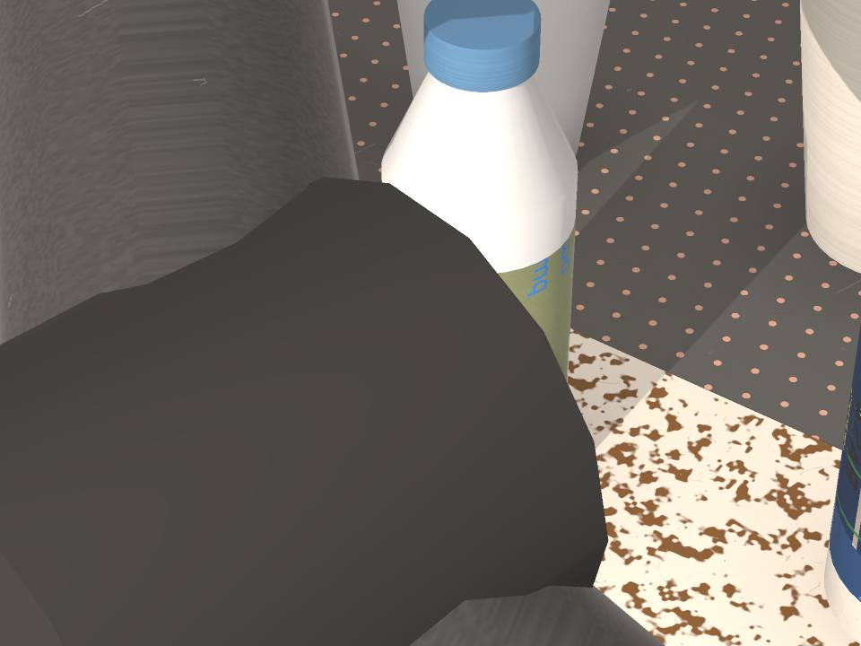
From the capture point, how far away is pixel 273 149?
0.412 m

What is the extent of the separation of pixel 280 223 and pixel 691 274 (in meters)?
0.442

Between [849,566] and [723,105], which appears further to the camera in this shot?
[723,105]

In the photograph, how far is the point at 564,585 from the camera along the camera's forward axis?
39.5 cm

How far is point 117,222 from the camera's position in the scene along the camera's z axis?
39.8 cm

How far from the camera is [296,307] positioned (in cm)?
37.5

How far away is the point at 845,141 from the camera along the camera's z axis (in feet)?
2.596

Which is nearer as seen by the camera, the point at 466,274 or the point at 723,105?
the point at 466,274

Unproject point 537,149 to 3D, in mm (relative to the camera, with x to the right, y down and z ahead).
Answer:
(28, -45, 665)

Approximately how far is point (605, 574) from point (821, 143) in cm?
16.8

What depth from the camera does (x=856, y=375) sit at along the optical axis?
665 millimetres

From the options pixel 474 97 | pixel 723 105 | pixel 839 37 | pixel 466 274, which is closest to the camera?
pixel 466 274

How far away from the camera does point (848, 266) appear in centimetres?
82.6

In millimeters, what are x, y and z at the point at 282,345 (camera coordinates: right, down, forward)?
(-21, 3, 369)

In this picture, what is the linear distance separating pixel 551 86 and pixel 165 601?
49.8 cm

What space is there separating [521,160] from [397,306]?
0.289m

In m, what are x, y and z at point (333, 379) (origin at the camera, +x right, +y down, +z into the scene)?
(-0.014, 0.008, 0.369)

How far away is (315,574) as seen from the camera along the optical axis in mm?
359

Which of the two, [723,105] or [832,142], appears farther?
[723,105]

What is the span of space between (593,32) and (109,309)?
1.518ft

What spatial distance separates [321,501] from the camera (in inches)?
14.21

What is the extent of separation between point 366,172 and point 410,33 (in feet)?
0.191

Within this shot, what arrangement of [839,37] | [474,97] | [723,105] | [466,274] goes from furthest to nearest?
[723,105]
[839,37]
[474,97]
[466,274]
